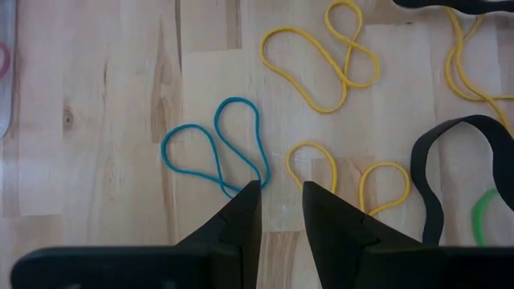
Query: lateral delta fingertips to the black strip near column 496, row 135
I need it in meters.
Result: 0.148 meters to the right.
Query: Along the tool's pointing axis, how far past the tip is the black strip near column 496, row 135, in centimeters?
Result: Roughly 6.8 centimeters.
